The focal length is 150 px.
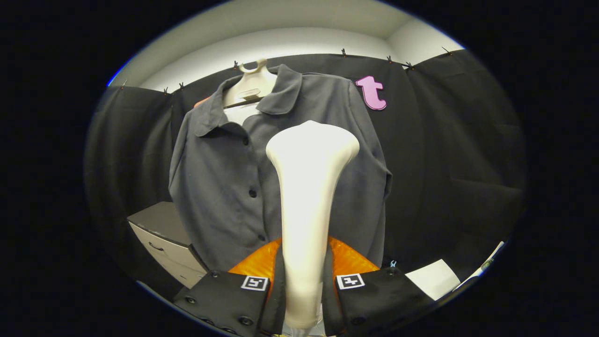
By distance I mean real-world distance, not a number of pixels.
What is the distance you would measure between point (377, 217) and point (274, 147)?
21.8 centimetres

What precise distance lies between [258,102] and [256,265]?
0.289 m

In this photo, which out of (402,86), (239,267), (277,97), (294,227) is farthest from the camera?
(402,86)

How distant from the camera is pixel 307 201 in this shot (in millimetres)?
115

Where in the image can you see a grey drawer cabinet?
[161, 238]

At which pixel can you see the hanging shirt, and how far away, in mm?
(224, 182), 247 mm

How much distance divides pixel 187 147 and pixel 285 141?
0.269 meters

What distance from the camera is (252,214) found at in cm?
23.8

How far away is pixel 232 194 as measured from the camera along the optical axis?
245 mm

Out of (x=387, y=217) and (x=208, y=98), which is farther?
(x=387, y=217)

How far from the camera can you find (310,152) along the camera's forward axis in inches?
4.87

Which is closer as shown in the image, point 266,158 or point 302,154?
point 302,154

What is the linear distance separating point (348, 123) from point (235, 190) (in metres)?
0.232

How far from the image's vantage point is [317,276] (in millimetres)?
90

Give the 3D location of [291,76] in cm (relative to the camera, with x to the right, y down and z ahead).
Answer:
(-2.4, -20.9, 23.8)

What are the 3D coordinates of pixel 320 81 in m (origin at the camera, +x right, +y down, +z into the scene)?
(0.032, -0.200, 0.245)

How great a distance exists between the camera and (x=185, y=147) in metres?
0.254

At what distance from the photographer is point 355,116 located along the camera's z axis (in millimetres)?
228

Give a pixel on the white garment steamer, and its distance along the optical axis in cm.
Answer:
[309, 187], 11.7 cm

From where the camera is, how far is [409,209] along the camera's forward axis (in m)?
0.855
